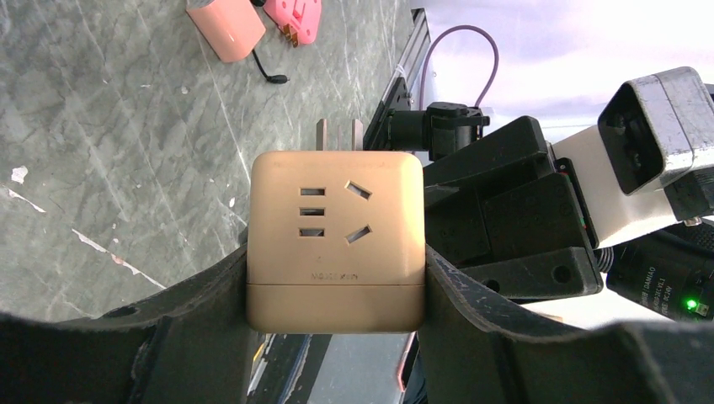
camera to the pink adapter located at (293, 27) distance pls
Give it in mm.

~333 mm

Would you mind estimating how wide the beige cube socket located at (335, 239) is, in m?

~0.055 m

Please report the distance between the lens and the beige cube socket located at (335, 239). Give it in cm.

~11.1 cm

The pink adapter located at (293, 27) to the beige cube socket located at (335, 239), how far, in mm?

~287 mm

